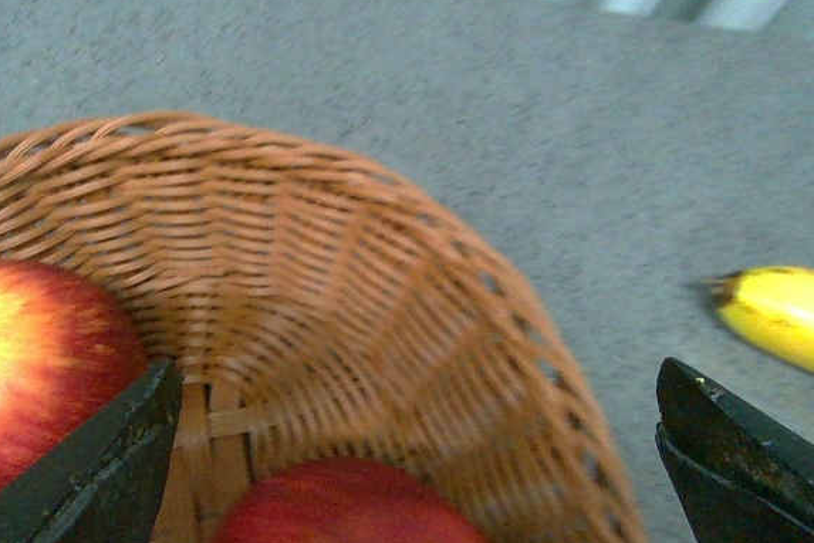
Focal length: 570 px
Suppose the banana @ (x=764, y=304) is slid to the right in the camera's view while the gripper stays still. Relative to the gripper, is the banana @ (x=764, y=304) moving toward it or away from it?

away from it

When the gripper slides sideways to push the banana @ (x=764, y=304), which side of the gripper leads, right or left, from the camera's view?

right

